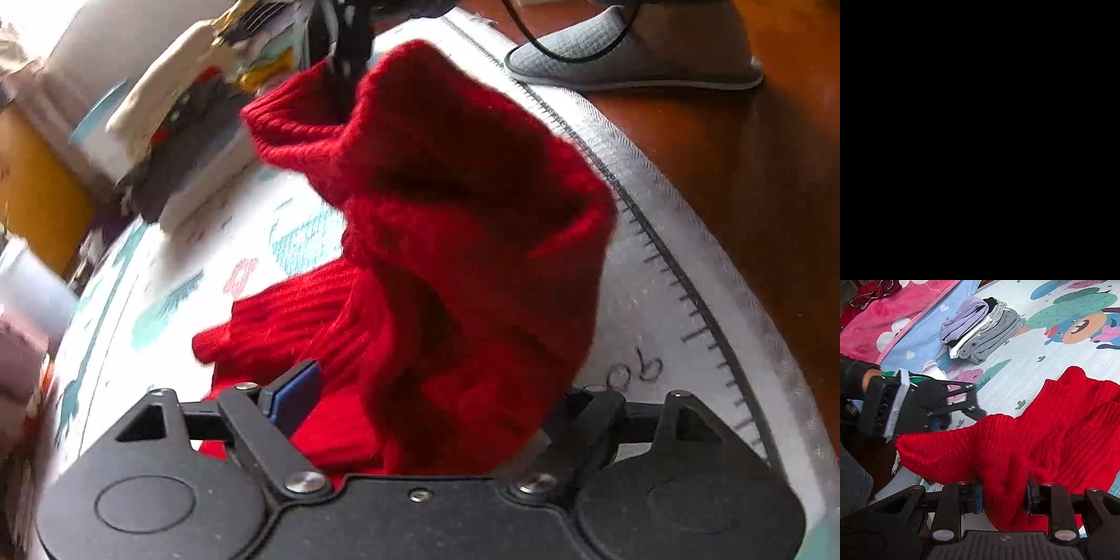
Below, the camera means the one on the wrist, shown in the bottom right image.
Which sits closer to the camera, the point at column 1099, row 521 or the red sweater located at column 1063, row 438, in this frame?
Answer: The point at column 1099, row 521 is the nearer one.
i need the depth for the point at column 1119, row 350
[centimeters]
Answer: That's 32.0 centimeters.
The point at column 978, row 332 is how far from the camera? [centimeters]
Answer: 65.4 centimeters, roughly.
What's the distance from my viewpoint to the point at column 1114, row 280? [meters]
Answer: Maybe 0.577 meters.
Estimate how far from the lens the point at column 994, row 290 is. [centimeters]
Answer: 83.5 centimeters or so.
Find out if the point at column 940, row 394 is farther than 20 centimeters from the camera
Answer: Yes.
